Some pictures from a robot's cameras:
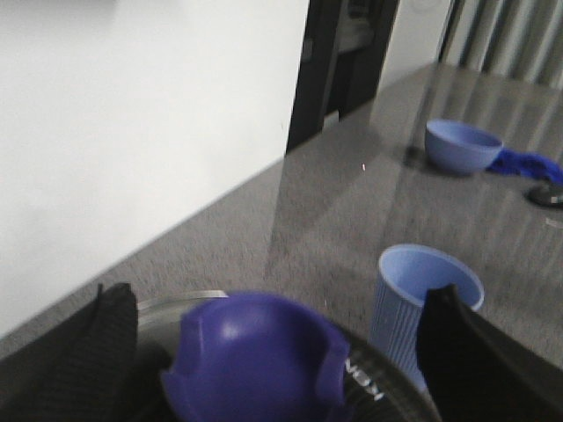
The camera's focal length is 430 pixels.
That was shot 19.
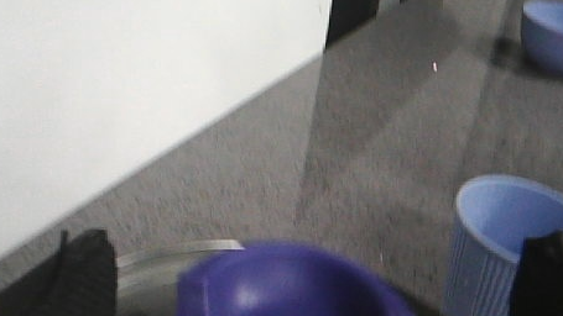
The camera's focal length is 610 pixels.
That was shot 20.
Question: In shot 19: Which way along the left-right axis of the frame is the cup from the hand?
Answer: Right

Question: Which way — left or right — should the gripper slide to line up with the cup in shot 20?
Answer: Right

